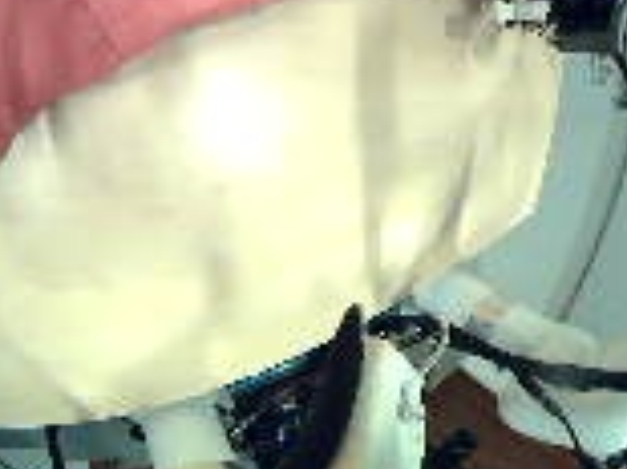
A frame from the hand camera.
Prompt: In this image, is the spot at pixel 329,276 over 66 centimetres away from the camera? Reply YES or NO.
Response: NO

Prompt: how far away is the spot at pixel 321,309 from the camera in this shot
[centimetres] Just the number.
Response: 36.8

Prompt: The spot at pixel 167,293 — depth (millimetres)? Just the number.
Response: 256

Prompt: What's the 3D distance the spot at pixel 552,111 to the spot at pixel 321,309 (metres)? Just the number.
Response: 0.609

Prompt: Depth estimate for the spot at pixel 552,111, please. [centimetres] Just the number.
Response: 49.5

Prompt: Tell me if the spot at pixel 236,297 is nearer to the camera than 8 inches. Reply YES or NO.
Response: NO

